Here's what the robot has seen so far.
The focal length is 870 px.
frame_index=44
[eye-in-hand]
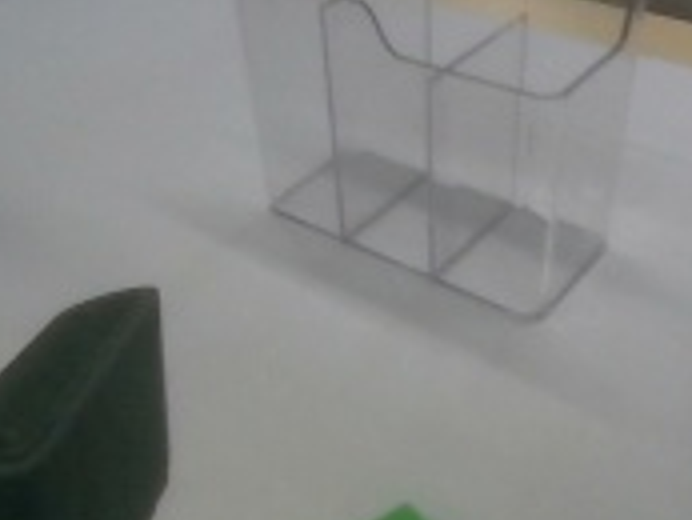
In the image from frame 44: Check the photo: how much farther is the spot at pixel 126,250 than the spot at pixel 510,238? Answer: about 6.2 cm
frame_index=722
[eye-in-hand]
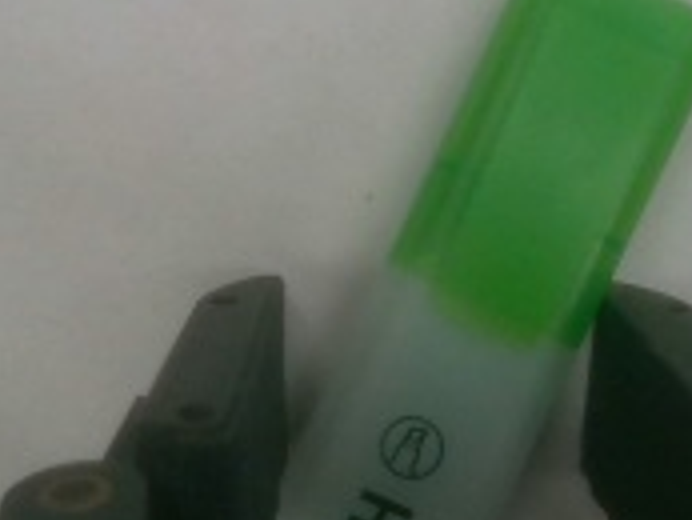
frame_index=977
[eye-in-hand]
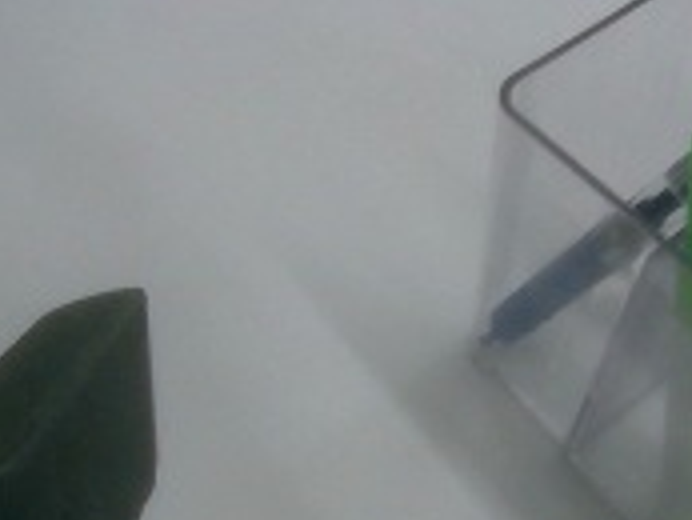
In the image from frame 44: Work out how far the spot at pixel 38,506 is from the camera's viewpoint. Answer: about 6.7 cm
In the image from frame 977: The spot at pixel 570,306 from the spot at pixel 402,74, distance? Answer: about 15.0 cm
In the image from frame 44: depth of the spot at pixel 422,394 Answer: about 27.6 cm
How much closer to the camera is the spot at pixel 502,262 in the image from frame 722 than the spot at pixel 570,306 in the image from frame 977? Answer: 8.8 cm
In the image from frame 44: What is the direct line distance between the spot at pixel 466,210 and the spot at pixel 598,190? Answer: about 4.9 cm
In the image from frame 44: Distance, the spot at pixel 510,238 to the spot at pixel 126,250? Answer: about 15.4 cm
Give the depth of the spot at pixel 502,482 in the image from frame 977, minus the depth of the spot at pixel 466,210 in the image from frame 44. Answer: -6.0 cm
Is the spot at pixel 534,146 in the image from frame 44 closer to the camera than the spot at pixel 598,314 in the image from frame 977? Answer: no
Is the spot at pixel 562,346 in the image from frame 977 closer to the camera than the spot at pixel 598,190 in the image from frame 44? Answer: yes
